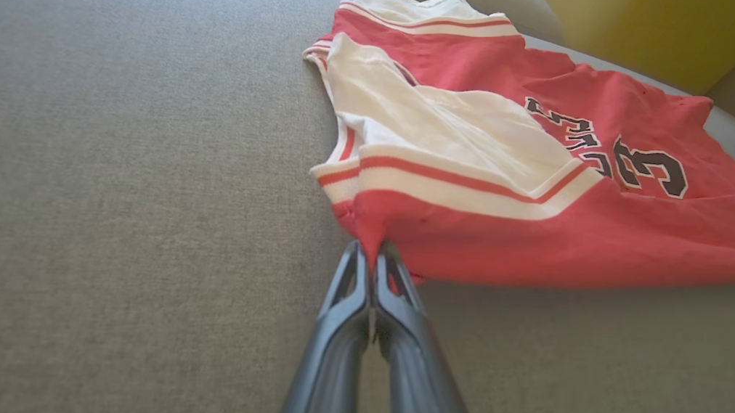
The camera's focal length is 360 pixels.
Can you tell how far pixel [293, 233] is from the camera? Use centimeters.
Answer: 14.8 cm.
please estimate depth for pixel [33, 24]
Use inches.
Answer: 7.2 in.
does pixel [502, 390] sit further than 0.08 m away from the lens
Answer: Yes.
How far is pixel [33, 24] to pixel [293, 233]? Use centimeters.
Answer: 18.6 cm.
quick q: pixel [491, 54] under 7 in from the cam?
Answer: No.
